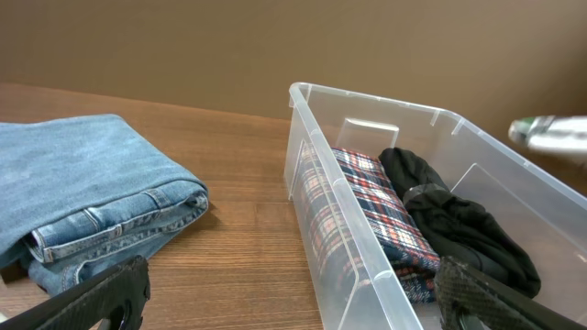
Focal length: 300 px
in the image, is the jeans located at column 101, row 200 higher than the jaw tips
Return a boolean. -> True.
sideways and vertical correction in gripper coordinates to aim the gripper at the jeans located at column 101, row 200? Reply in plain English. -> In the gripper's own frame, pointing the fingers straight at the jeans located at column 101, row 200 calls for a shift of 173 mm to the left and 72 mm down.
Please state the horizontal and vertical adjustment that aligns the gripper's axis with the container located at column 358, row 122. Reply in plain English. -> The alignment correction needed for the container located at column 358, row 122 in the end effector's frame is 93 mm to the right and 65 mm down.
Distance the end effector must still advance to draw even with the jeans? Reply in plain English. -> The approach-axis offset between the TCP and the jeans is 152 mm.
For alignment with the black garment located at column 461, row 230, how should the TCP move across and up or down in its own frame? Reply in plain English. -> In the end effector's frame, pointing the fingers straight at the black garment located at column 461, row 230 calls for a shift of 175 mm to the right and 125 mm down.
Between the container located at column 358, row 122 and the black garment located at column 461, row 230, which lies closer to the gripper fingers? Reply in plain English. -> If you compare the container and the black garment located at column 461, row 230, the one nearest the gripper jaws is the black garment.
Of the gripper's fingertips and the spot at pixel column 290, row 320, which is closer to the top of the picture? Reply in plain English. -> The gripper's fingertips are closer to the top edge than the spot at pixel column 290, row 320.
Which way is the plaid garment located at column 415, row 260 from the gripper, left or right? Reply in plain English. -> Relative to the gripper, the plaid garment located at column 415, row 260 is on the right.
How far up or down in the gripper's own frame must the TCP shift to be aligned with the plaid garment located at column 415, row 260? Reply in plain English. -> The up/down offset of the plaid garment located at column 415, row 260 from the tool axis, in the tool frame, is 133 mm down.
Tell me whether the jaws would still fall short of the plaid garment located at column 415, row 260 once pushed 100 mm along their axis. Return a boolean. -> true
